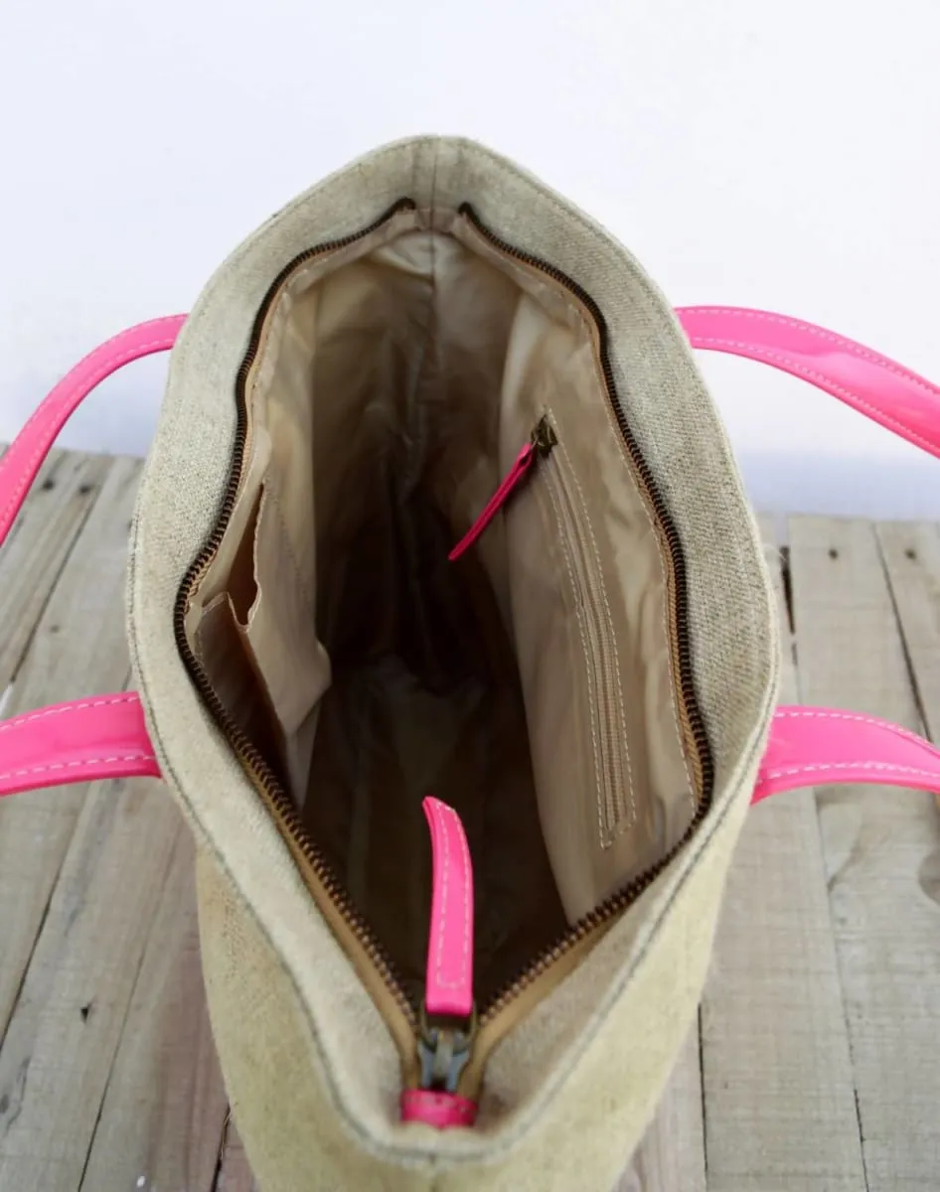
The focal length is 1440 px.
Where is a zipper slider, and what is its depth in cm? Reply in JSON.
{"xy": [448, 955], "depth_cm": 32.4}
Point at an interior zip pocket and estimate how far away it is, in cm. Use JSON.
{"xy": [593, 646], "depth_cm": 46.8}
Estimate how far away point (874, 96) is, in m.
0.58
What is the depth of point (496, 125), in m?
0.60
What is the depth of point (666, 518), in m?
0.42
